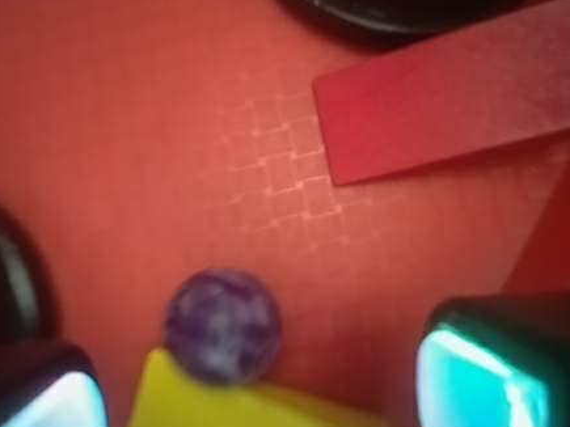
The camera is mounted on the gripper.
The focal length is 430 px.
> What depth would a depth sensor at the camera report for the spot at (x=416, y=17)?
~116 mm
> How far into the scene is the spot at (x=87, y=159), counting from the camera?
~123 mm
> What's the straight distance from the spot at (x=332, y=233) over to the spot at (x=21, y=211)?
~88 mm
> In three-dimensional space, how far apart are the spot at (x=87, y=159) and the spot at (x=475, y=204)?
~111 mm
> please estimate depth for the spot at (x=180, y=17)
~131 mm
> What's the distance to the spot at (x=475, y=204) from the camera position?
~119 mm
